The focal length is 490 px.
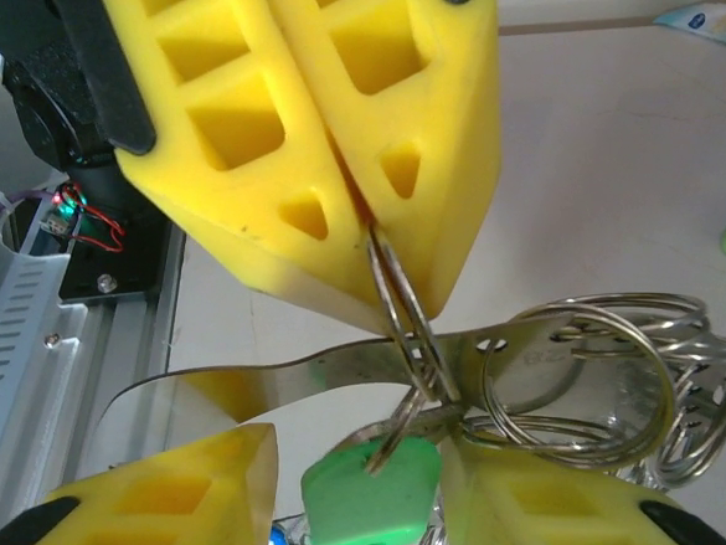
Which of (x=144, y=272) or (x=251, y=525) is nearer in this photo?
(x=251, y=525)

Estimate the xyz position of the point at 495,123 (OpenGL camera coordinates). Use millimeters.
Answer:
(17, 20, -64)

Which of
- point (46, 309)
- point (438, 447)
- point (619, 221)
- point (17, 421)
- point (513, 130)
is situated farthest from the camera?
point (513, 130)

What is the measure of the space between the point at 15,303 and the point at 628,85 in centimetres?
60.9

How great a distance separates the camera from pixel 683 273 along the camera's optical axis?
0.357 metres

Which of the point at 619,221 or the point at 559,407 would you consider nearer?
the point at 559,407

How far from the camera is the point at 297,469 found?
26.8 centimetres

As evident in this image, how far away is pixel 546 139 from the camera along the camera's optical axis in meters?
0.465

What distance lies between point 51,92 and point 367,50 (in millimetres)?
78

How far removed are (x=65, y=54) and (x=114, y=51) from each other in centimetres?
4.3

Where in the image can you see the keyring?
(402, 308)

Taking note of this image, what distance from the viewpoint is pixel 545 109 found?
1.634 ft

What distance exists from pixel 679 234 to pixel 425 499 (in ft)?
1.253

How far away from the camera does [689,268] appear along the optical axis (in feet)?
1.184

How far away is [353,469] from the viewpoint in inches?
3.46

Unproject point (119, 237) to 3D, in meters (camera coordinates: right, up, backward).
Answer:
(-0.185, 0.026, -0.366)

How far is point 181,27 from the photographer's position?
6.1cm

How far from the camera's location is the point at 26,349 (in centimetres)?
31.7
